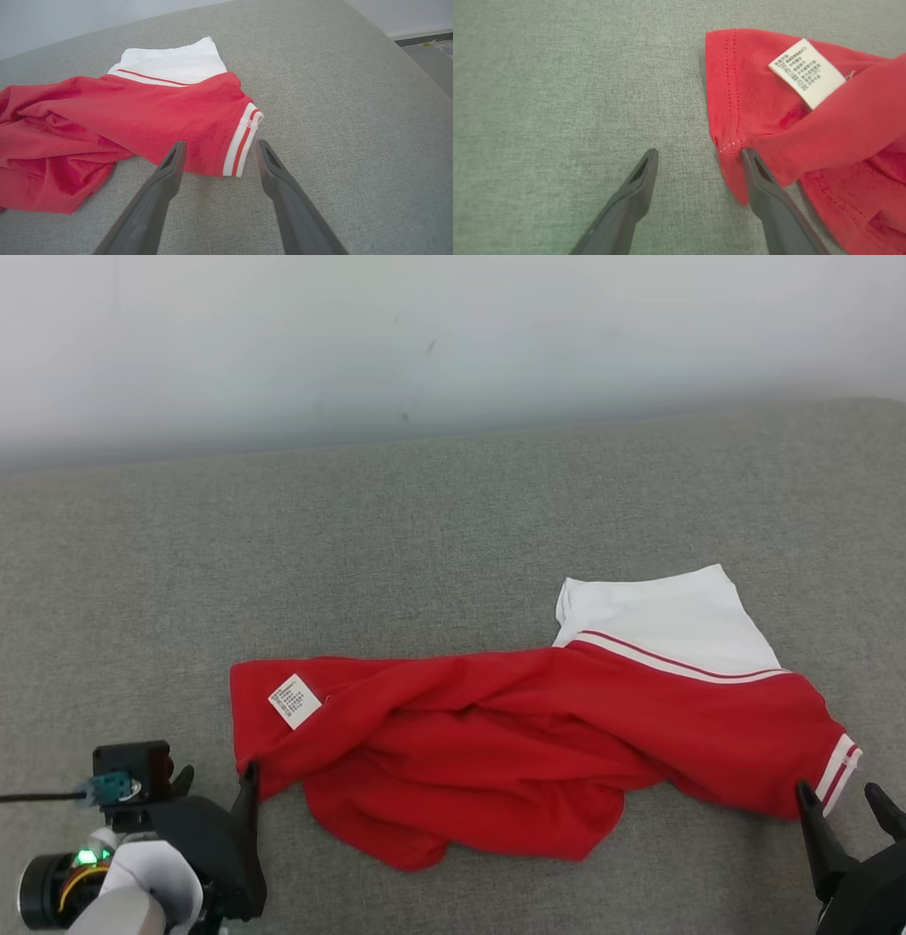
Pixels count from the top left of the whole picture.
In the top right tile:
From this photo, how wide is the white label @ (806, 72)?
=> 3.3cm
How far is the red garment @ (873, 148) from me, looking through this camera?
=> 9.7cm
